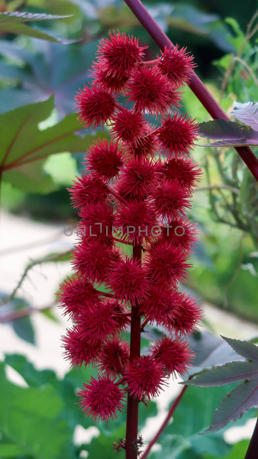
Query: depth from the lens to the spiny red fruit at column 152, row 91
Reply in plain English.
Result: Along the camera's viewing axis, the spiny red fruit at column 152, row 91 is 14.3 inches out.
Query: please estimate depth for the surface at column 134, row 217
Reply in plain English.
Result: The depth of the surface at column 134, row 217 is 14.4 inches.
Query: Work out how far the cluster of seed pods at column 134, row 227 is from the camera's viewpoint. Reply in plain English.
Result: The distance between the lens and the cluster of seed pods at column 134, row 227 is 14.4 inches.
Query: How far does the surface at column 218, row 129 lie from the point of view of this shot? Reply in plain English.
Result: The surface at column 218, row 129 lies at roughly 15.7 inches from the camera.
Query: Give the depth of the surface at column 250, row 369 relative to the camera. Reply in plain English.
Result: From the lens, the surface at column 250, row 369 is about 14.8 inches away.
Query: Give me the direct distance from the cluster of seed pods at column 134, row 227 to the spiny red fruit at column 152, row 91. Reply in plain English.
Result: The 3D distance between the cluster of seed pods at column 134, row 227 and the spiny red fruit at column 152, row 91 comes to 3.0 inches.
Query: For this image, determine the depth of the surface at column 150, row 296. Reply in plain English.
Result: The depth at the surface at column 150, row 296 is 14.6 inches.
